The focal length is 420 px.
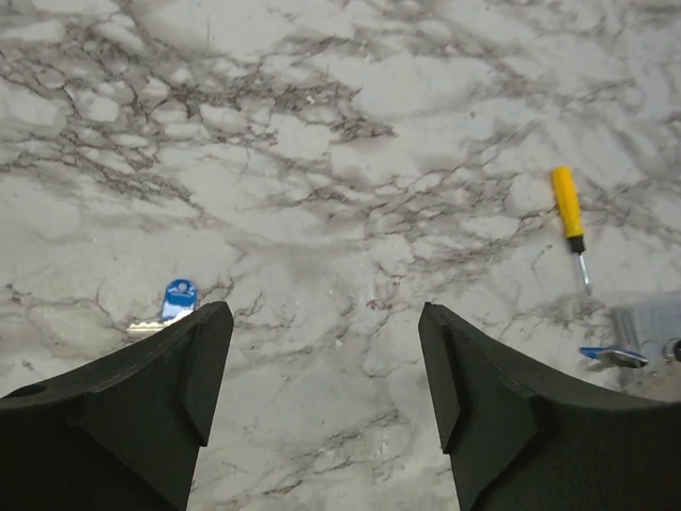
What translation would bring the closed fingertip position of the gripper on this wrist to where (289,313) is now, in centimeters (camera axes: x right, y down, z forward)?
(-3.8, 2.4, 19.3)

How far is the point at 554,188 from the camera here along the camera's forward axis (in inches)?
18.72

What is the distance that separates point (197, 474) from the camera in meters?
0.30

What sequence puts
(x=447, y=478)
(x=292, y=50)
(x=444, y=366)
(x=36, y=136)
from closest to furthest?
(x=444, y=366), (x=36, y=136), (x=447, y=478), (x=292, y=50)

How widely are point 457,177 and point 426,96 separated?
92 millimetres

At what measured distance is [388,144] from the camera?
40.8 cm

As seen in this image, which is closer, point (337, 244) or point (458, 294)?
point (337, 244)

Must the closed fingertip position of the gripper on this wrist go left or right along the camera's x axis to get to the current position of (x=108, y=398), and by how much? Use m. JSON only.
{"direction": "left", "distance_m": 0.034}

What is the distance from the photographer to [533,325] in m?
0.43

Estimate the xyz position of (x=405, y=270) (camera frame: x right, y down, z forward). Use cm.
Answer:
(5.7, 0.9, 38.8)

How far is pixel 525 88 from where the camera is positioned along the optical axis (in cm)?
49.2

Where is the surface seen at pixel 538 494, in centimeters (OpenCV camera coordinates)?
(3.2, 3.9, 6.8)

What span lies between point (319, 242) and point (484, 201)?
0.623 ft

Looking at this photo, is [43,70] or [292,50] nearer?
[43,70]

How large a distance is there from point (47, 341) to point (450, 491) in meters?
0.34

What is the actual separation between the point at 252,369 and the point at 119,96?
9.42 inches

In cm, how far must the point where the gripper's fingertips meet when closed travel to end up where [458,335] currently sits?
5.4

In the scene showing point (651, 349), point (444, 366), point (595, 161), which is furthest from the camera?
point (595, 161)

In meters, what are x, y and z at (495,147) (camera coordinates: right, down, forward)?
(0.167, -0.125, 0.457)

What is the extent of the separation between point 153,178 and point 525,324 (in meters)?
0.37

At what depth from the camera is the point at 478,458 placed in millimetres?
91

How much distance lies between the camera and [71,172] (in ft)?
1.00

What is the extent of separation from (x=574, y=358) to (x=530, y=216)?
15.8 cm

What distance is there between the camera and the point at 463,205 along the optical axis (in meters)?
0.43

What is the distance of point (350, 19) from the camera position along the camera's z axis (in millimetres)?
420

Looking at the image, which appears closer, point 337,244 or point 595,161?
point 337,244

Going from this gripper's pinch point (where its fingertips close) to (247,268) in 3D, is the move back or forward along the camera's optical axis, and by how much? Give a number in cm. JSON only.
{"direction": "forward", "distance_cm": 18.7}
